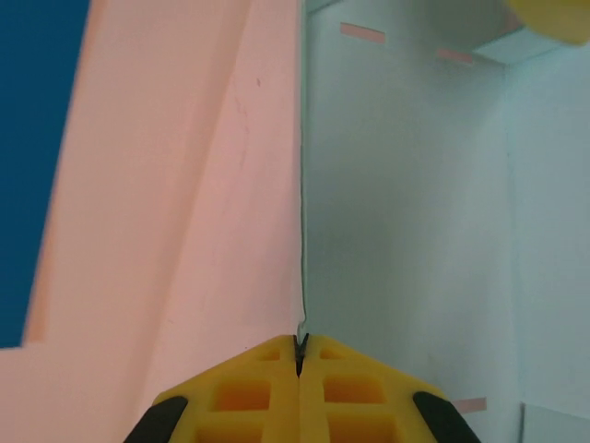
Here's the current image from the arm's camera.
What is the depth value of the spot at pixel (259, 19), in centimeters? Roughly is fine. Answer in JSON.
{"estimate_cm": 33}

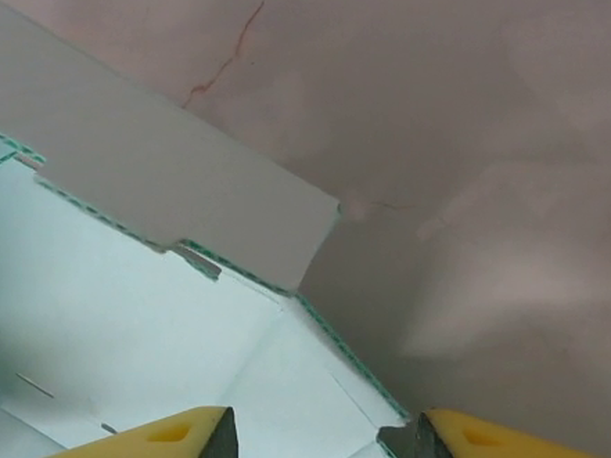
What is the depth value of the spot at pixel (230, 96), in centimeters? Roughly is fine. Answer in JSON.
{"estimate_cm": 17}

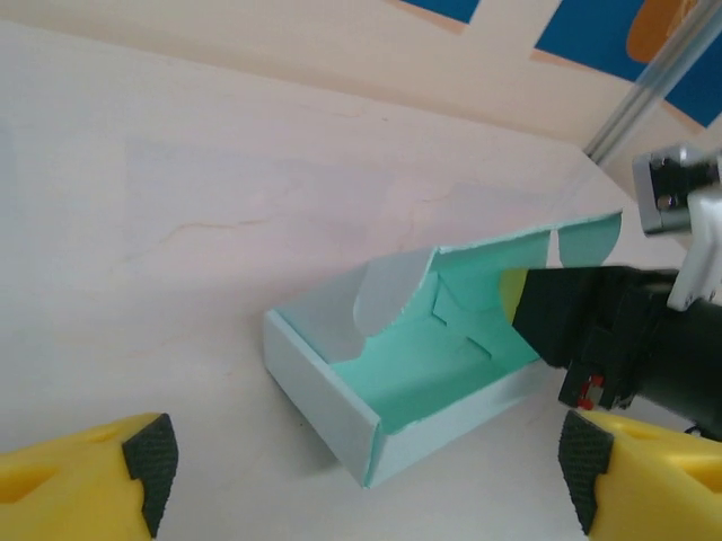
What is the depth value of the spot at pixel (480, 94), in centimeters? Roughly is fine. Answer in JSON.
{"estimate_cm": 69}

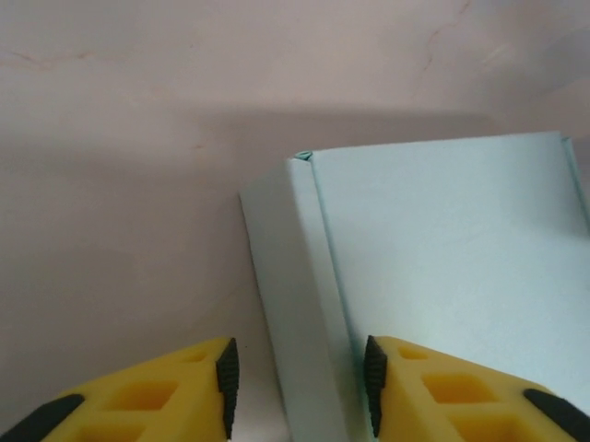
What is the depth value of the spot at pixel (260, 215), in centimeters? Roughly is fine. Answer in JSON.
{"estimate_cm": 11}

